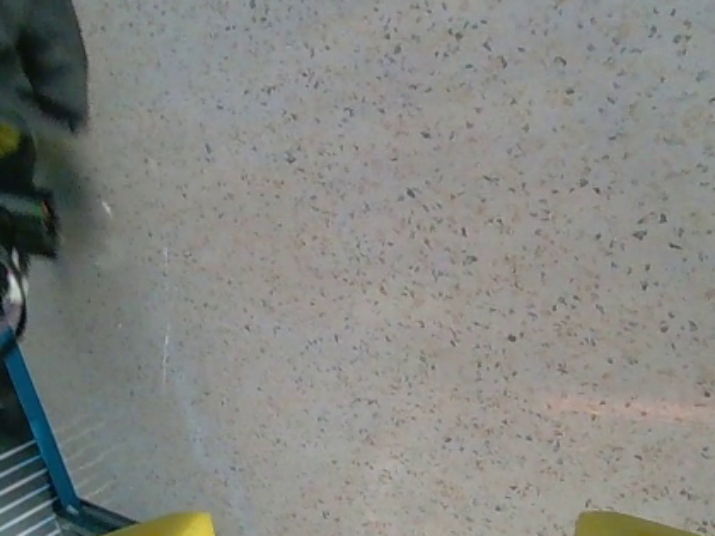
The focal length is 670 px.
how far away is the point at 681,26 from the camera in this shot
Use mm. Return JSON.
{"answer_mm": 199}
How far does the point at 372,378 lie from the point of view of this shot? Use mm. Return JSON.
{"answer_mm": 338}
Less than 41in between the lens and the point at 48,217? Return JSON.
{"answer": true}
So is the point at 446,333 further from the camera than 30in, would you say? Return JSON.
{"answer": false}
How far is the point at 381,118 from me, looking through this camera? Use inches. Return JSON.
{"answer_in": 11.2}
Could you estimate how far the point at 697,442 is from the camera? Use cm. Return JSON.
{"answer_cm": 23.5}
